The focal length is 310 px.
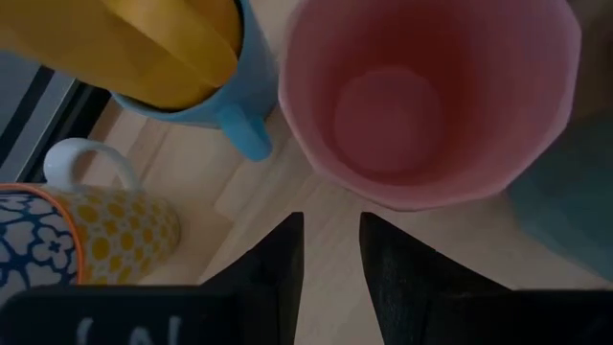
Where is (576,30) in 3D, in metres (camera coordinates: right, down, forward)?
(0.080, -0.043, 0.092)

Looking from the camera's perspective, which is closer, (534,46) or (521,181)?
(534,46)

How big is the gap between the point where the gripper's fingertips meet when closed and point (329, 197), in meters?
0.089

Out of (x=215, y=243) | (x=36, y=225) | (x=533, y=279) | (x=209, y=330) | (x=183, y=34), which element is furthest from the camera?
(x=215, y=243)

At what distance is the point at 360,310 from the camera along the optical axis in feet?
0.636

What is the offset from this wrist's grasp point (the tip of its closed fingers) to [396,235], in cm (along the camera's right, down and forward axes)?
(1.4, -0.2, -2.4)

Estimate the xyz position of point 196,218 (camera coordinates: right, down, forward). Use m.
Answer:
(-0.093, 0.036, 0.256)

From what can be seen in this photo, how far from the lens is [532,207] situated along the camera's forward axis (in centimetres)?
18.3

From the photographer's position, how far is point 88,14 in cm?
9.2

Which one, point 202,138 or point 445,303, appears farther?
point 202,138

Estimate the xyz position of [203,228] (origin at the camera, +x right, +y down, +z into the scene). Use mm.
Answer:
(-87, 44, 255)

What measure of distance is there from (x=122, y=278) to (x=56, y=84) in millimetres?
185

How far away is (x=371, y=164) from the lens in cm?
18.9

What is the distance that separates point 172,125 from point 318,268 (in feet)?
0.560

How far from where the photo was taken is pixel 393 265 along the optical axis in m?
0.076

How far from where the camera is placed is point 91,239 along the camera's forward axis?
16.0 centimetres

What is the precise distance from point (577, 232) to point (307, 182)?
6.34 inches

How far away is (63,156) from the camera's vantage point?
17.0 centimetres

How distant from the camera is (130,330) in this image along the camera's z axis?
0.035 metres

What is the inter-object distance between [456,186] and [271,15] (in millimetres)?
211

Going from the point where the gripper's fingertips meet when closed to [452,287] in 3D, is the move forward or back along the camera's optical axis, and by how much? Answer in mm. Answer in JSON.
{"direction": "back", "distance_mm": 51}

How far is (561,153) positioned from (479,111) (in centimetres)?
9.0

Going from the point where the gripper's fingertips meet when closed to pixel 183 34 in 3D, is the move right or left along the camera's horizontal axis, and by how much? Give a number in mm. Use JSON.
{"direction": "left", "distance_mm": 45}

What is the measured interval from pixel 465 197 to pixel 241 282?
72 mm

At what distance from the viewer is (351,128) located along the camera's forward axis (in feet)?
0.631

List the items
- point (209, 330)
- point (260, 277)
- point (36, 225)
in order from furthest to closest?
point (36, 225) > point (260, 277) > point (209, 330)
